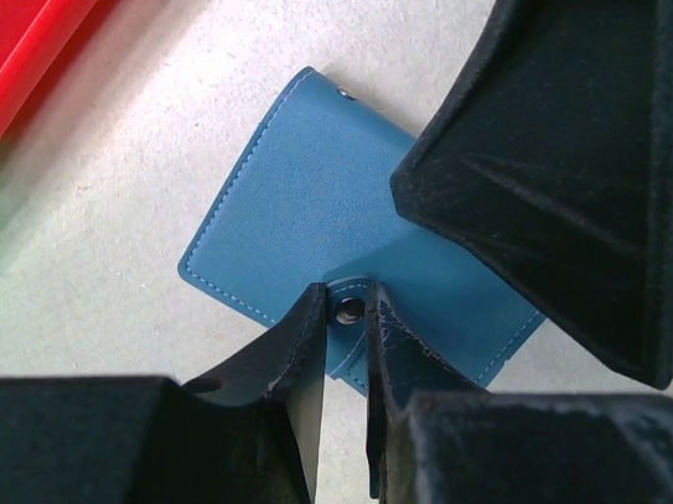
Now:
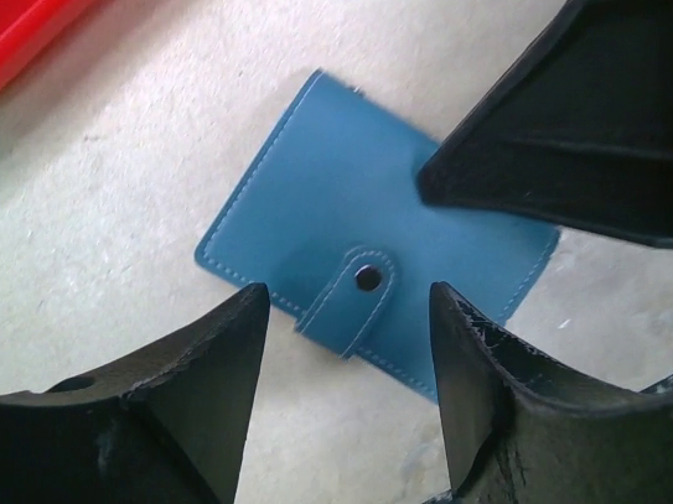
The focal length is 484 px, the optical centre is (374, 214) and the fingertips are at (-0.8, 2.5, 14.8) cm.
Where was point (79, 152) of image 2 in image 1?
[75, 200]
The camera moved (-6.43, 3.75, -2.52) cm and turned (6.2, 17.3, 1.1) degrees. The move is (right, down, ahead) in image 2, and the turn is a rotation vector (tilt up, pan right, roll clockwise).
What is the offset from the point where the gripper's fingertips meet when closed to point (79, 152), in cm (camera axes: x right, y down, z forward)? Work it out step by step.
Match in image 1: (75, 200)
Lens distortion: small
Corrected for the turn = (75, 200) rotated by (-6.2, -17.3, -1.1) degrees = (-185, 266)
Shift in x = -185 − 79 = -264 px
Pixels from centre = -185 − 374 = -559 px
Depth = (focal length × move right − pixels from centre × move ahead) ÷ shift = (484 × (-6.43) − (-559) × (-2.52)) ÷ (-264) = (-3112.12 − 1408.68) ÷ (-264) = -4520.8 ÷ (-264) = 17.1 cm
Right of the camera = (x − centre x) × depth ÷ focal length = (79 − 374) × 17.1 ÷ 484 = -10.4 cm
Down from the camera = (y − centre y) × depth ÷ focal length = (152 − 214) × 17.1 ÷ 484 = -2.2 cm
From the fingertips = (right, down, depth) − fingertips = (-10.4, -2.2, 17.1) − (-0.8, 2.5, 14.8) = (-9.6, -4.7, 2.3) cm
Between the fingers? no
